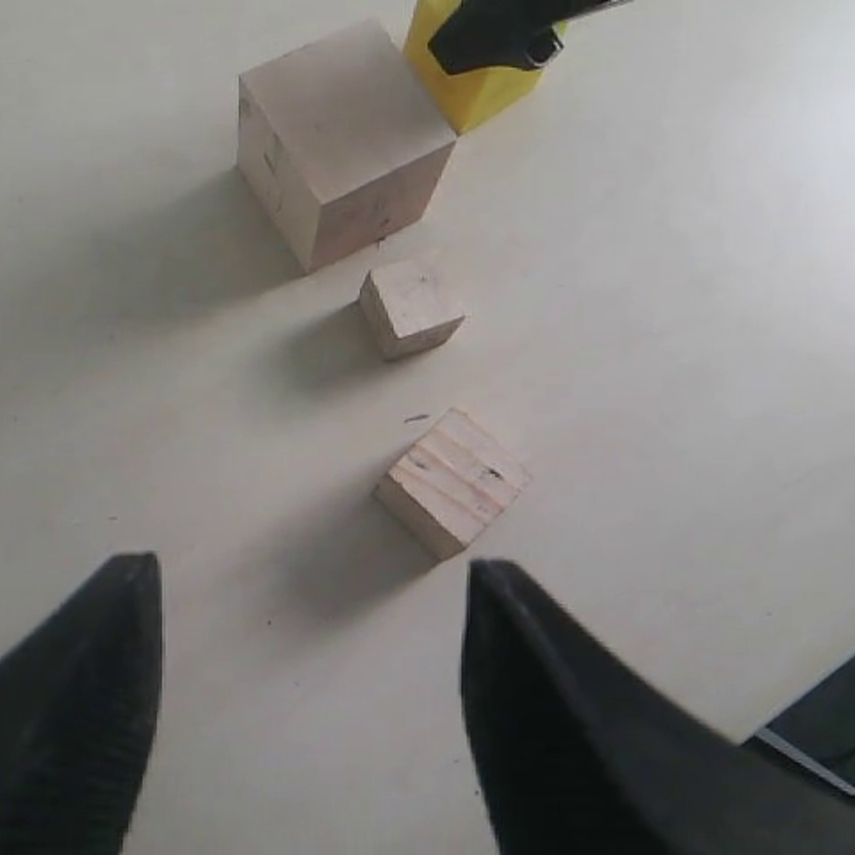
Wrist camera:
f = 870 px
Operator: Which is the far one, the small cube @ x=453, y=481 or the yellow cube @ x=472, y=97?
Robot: yellow cube
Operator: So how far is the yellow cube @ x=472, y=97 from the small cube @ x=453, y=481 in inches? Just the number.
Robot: 8.8
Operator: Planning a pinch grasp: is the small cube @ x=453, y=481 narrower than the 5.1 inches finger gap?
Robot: yes
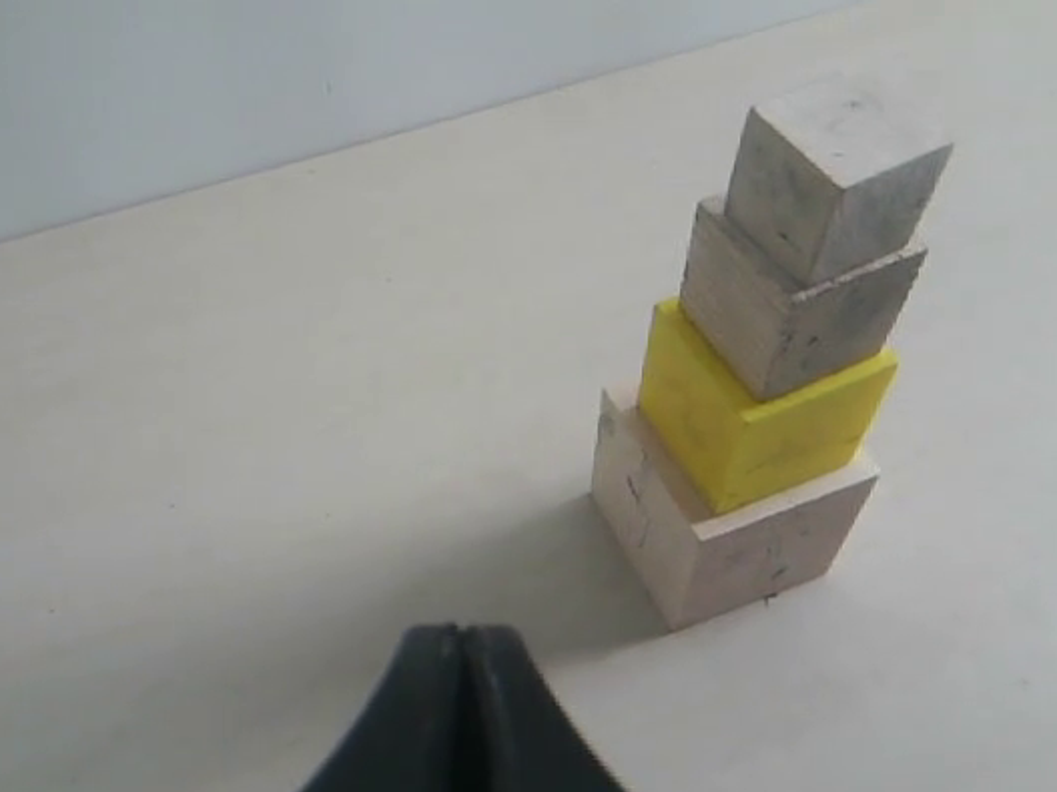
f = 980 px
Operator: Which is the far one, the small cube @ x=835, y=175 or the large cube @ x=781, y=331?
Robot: large cube
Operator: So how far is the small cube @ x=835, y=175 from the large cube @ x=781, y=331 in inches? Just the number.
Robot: 2.2
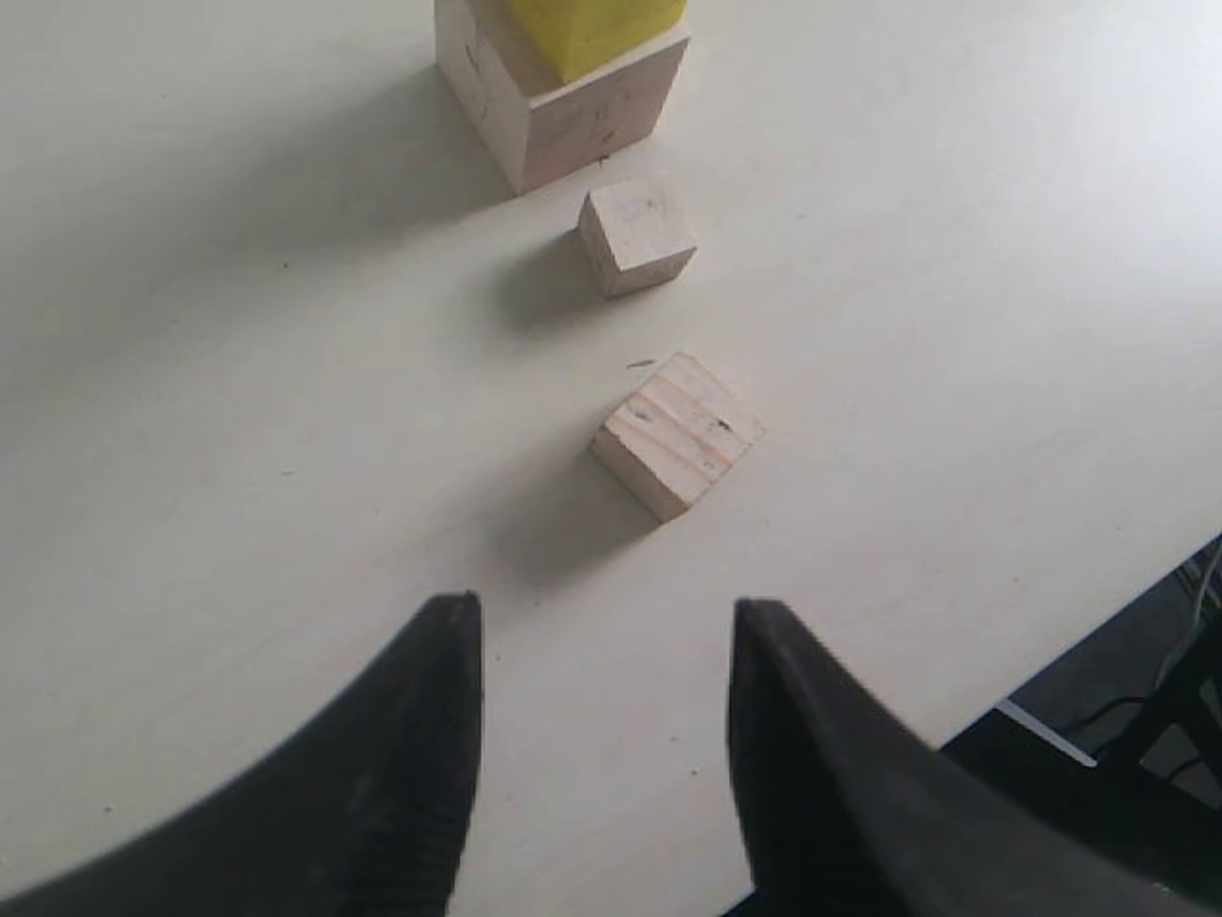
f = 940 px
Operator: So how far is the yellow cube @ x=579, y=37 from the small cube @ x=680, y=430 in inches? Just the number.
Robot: 6.2
